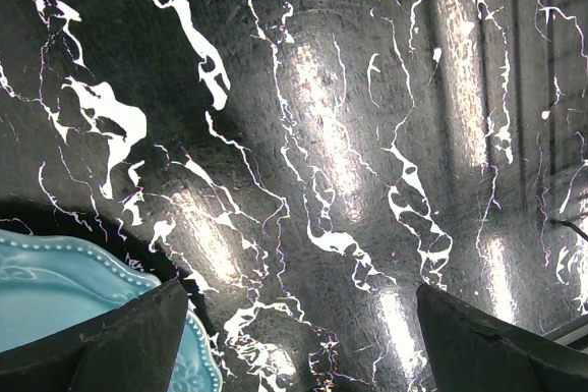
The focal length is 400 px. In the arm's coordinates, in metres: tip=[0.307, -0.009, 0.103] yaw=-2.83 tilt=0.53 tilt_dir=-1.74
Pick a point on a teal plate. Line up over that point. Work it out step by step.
Teal plate: at (46, 284)
Spot straight below the gripper: (264, 212)
Offset right in the picture: about -0.118 m
Offset up in the picture: about -0.027 m
Picture right, in the arm's axes = (cos(yaw), sin(yaw)) = (cos(-2.83), sin(-2.83)) = (-0.952, -0.307)
Picture up, in the arm's axes = (-sin(yaw), cos(yaw)) = (0.307, -0.952)
Move = offset right * picture right + offset up * picture up = -0.118 * (-0.952, -0.307) + (-0.027) * (0.307, -0.952) = (0.104, 0.062) m
Target = tip + move = (0.307, -0.009) + (0.104, 0.062) = (0.411, 0.053) m
Length of the move = sqrt(0.104^2 + 0.062^2) = 0.121 m
Lined up already (within 0.02 m)? 0.121 >= 0.02, so no
